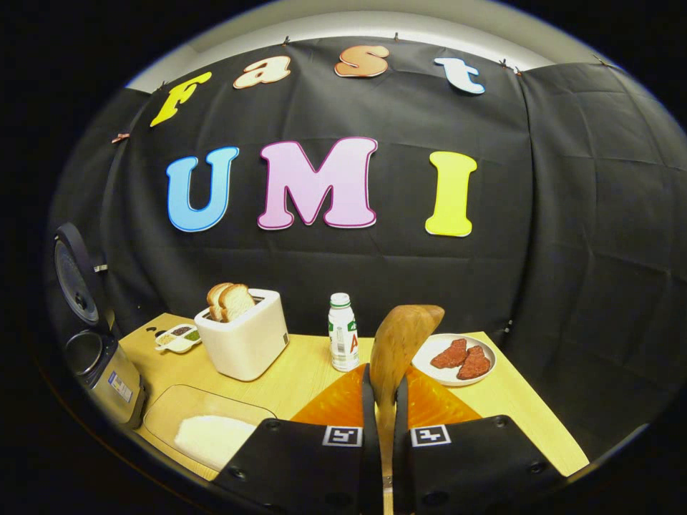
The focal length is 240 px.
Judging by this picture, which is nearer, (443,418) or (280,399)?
(443,418)

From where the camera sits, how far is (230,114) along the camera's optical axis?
0.606m

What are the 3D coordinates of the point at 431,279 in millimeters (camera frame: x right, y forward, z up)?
(273, 676, -78)

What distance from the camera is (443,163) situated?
61.7cm

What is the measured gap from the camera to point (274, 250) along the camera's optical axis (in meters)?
0.678

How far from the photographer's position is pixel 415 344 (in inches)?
4.03

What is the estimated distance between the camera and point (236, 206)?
0.660 m

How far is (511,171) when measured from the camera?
2.010ft

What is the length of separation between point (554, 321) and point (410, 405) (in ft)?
2.819

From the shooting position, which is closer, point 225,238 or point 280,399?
point 280,399

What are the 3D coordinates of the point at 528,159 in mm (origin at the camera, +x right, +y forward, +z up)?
(700, 601, 454)

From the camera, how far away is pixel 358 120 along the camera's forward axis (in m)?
0.606

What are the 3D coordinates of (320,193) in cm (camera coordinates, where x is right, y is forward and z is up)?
(-7.2, 64.5, 21.1)

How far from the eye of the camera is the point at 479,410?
0.863 feet

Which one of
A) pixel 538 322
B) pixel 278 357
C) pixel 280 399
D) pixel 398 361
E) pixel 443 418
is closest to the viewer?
pixel 443 418

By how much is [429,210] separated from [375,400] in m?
0.649

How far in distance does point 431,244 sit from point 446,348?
0.352 metres

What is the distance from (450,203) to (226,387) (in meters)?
0.820

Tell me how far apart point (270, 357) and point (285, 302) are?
248mm

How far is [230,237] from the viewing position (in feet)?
2.213

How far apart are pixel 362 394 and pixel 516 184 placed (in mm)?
895

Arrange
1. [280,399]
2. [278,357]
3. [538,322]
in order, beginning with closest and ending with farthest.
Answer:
[280,399] < [278,357] < [538,322]
